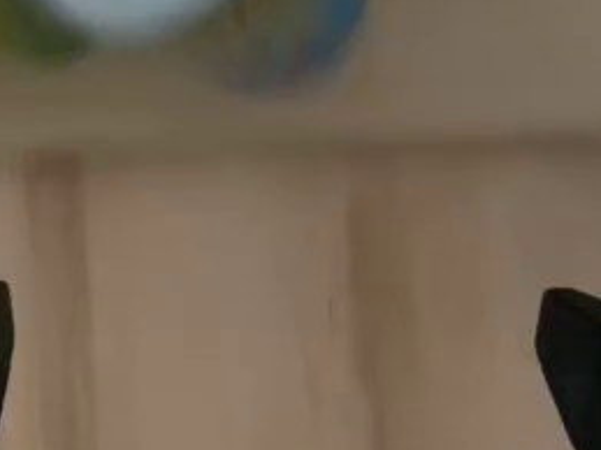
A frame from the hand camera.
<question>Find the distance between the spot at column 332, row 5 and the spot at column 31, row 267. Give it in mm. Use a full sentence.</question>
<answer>The distance separating the spot at column 332, row 5 and the spot at column 31, row 267 is roughly 179 millimetres.</answer>
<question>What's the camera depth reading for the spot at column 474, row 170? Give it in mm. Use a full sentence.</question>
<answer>The camera is separated from the spot at column 474, row 170 by 278 millimetres.</answer>
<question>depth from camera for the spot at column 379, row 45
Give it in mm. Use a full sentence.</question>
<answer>The spot at column 379, row 45 lies at roughly 246 millimetres from the camera.</answer>
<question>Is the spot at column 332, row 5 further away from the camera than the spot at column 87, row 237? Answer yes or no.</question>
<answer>No</answer>
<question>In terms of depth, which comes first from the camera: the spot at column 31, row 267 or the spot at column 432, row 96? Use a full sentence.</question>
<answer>Of the spot at column 31, row 267 and the spot at column 432, row 96, the one in front from the camera's view is the spot at column 432, row 96.</answer>
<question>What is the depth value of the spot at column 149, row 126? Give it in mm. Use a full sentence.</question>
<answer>The z-distance from the camera to the spot at column 149, row 126 is 262 millimetres.</answer>
